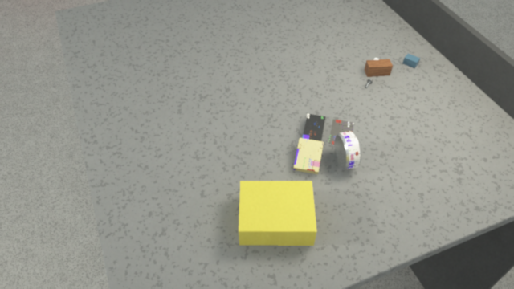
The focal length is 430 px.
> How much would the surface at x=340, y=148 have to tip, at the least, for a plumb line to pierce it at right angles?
About 89 degrees
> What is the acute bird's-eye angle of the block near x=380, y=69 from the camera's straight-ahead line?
About 84 degrees
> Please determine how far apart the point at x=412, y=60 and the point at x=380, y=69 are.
About 10.9 centimeters
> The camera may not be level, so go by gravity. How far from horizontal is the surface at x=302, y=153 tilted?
About 17 degrees
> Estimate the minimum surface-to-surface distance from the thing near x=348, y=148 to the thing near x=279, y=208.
About 10.1 centimeters
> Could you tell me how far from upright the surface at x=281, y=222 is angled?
About 90 degrees
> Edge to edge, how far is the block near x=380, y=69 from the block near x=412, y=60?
About 5.5 centimeters
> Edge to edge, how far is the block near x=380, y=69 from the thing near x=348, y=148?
About 28.1 centimeters
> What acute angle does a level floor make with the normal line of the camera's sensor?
About 49 degrees
